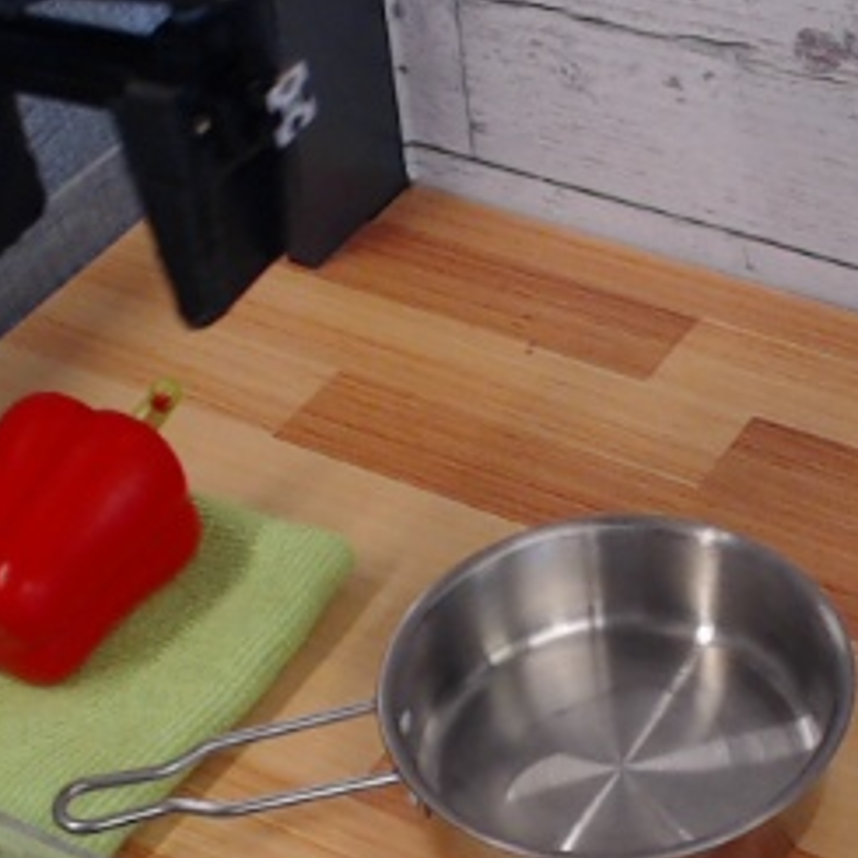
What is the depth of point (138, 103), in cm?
34.2
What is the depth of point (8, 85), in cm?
36.7
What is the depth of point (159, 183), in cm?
35.3
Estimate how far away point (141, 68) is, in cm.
34.3
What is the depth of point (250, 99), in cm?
34.4
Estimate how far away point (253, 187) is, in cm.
37.8
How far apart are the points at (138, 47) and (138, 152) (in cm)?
2.0
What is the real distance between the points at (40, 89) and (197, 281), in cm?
4.2
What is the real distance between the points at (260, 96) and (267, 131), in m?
0.007
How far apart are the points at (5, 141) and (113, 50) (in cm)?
5.4
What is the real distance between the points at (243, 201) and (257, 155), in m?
0.008
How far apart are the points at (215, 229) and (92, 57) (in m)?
0.03
